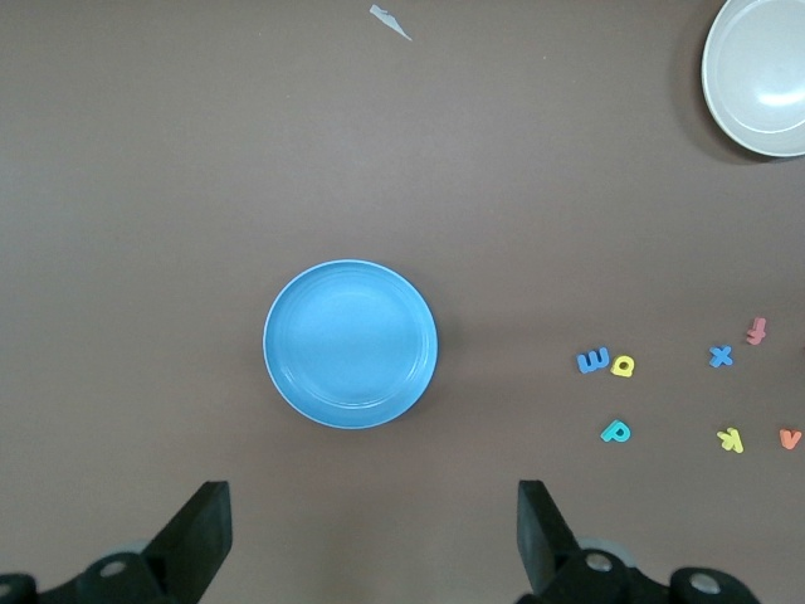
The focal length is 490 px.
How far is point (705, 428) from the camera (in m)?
0.608
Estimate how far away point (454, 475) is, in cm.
61.0
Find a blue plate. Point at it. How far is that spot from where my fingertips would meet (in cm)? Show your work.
Where the fingertips would meet: pixel (375, 491), depth ≈ 16.4 cm
Blue plate: pixel (350, 346), depth ≈ 57.5 cm
Forward = object depth - fingertip depth = 57.5 - 16.4 = 41.1 cm
Right of the fingertips ≈ -5.6 cm
Down from the fingertips ≈ -1.6 cm
Straight-line distance = sqrt(forward^2 + right^2 + down^2) = sqrt(41.1^2 + (-5.6)^2 + (-1.6)^2) = 41.5 cm
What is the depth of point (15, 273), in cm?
55.8
